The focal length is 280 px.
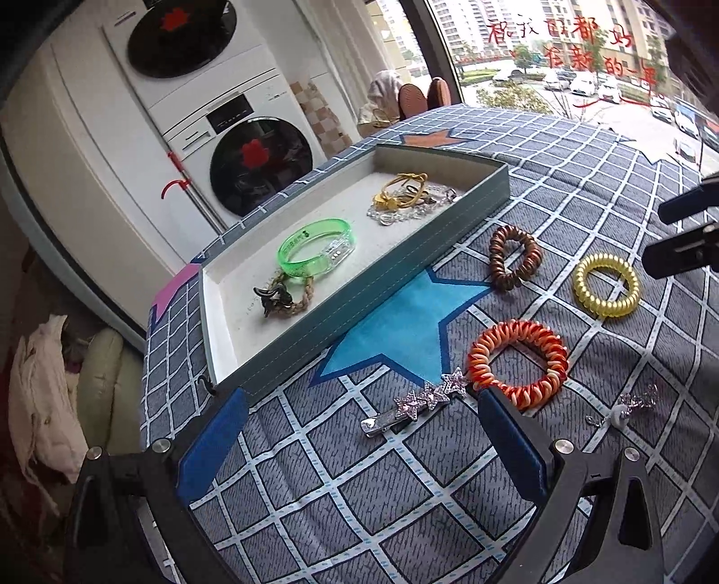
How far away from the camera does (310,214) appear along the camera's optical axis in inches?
13.21

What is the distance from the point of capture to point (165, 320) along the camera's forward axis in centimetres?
34.0

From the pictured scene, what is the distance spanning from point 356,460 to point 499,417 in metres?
0.082

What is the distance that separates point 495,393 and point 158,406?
30.8 centimetres

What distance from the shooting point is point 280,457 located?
147 millimetres

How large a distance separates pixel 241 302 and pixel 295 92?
4.298 ft

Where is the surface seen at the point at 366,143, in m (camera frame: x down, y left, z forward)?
(-0.316, -0.007, 0.470)

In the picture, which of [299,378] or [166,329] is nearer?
[299,378]

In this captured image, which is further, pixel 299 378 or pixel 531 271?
pixel 299 378

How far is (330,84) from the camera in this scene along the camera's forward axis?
3.742 feet

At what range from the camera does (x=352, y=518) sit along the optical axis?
110 mm

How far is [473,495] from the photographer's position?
0.100 metres

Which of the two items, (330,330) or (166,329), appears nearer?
(330,330)

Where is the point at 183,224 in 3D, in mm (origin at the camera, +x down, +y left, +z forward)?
(-376, 816, 1035)

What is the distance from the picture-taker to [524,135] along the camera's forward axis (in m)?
0.298

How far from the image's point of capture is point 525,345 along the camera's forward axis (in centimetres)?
13.6

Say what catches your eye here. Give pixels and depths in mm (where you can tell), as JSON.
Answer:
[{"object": "dark charm", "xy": [283, 299], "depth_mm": 217}, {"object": "silver star hair clip", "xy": [414, 407], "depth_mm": 135}, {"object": "green bangle", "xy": [316, 251]}, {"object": "small sparkly trinket", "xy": [633, 407]}, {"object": "shallow teal tray", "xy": [359, 292], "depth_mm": 178}, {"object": "brown spiral tie", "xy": [512, 256]}]

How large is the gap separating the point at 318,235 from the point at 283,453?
21.2cm
